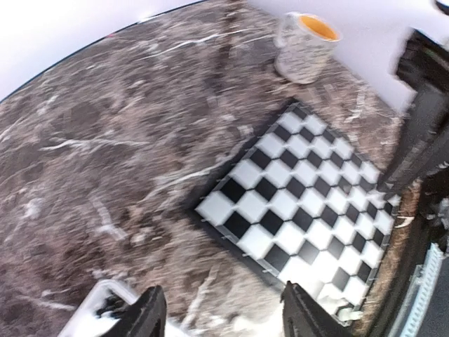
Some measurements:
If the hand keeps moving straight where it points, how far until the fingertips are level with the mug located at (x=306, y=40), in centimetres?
roughly 35.4 cm
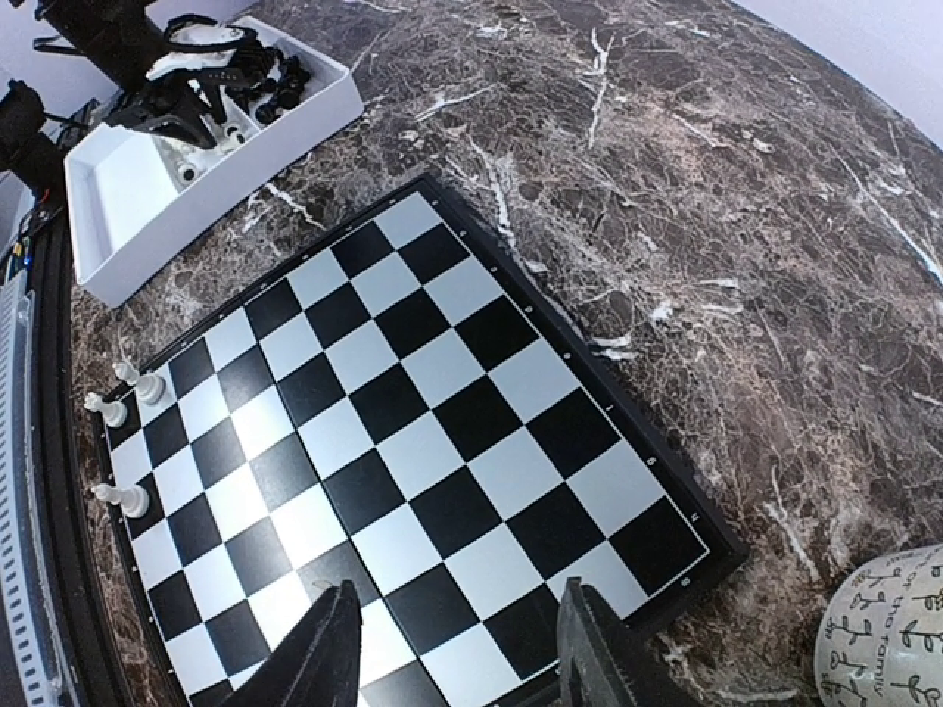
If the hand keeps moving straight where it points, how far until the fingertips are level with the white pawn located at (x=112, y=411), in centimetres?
roughly 16.3 cm
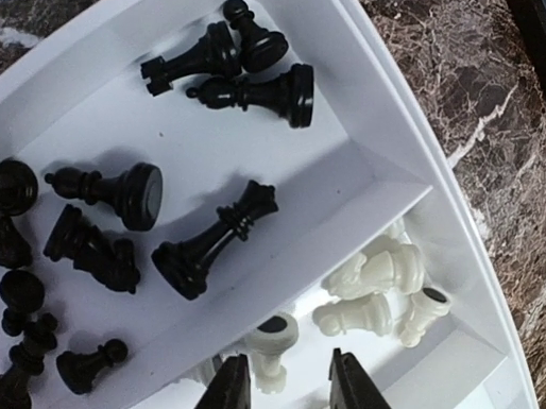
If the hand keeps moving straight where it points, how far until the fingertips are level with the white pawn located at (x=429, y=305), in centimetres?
roughly 2.9 cm
